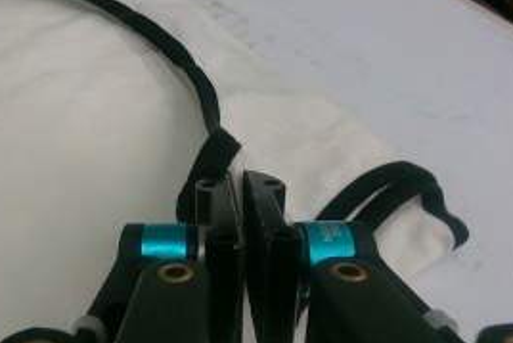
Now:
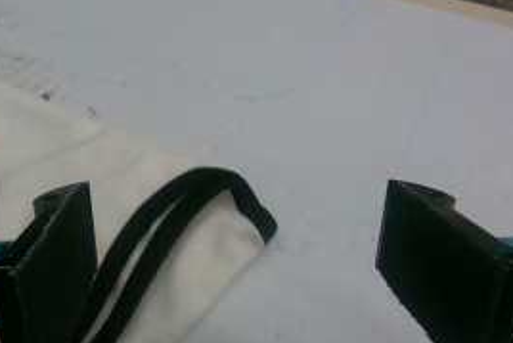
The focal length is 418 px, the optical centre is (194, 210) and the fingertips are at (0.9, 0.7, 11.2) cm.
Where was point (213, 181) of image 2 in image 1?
[417, 178]
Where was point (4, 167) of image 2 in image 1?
[228, 88]
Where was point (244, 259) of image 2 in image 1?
[434, 256]
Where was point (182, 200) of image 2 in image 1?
[391, 186]
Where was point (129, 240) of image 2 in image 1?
[347, 205]
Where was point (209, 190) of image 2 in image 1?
[415, 186]
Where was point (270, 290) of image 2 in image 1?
[451, 292]
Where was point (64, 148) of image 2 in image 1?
[282, 91]
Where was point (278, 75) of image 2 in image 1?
[455, 101]
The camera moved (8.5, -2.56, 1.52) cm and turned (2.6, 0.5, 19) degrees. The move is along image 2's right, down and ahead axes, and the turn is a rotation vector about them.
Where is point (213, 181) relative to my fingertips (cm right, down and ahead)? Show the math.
In image 1: (417, 178)
Lens distortion: small
With the camera's turn undone = (417, 178) rotated by (-2.6, -0.5, -19) degrees = (392, 127)
Shift in x = 392 - 213 = 179 px
Pixels from centre = 392 - 194 = 198 px
Depth = (focal length * move right - pixels from centre * move ahead) / shift = (418 * 8.5 - 198 * 1.52) / 179 = (3553 - 300.96) / 179 = 3252.04 / 179 = 18.2 cm
Right of the camera = (x - centre x) * depth / focal length = (213 - 194) * 18.2 / 418 = 0.8 cm
Down from the camera = (y - centre y) * depth / focal length = (181 - 210) * 18.2 / 418 = -1.3 cm
From the fingertips = (right, down, depth) - fingertips = (0.8, -1.3, 18.2) - (0.9, 0.7, 11.2) = (-0.1, -2.0, 7.0) cm
Is that point where the fingertips would close? no
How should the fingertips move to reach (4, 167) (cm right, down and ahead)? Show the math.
In image 1: (228, 88)
Lens distortion: small
With the camera's turn undone = (228, 88) rotated by (-2.6, -0.5, -19) degrees = (186, 104)
Shift in x = 186 - 4 = 182 px
Pixels from centre = 186 - 194 = -8 px
Depth = (focal length * move right - pixels from centre * move ahead) / shift = (418 * 8.5 - (-8) * 1.52) / 182 = (3553 - (-12.16)) / 182 = 3565.16 / 182 = 19.6 cm
Right of the camera = (x - centre x) * depth / focal length = (4 - 194) * 19.6 / 418 = -8.9 cm
Down from the camera = (y - centre y) * depth / focal length = (167 - 210) * 19.6 / 418 = -2.0 cm
From the fingertips = (right, down, depth) - fingertips = (-8.9, -2.0, 19.6) - (0.9, 0.7, 11.2) = (-9.8, -2.7, 8.4) cm
Is that point where the fingertips would close? no
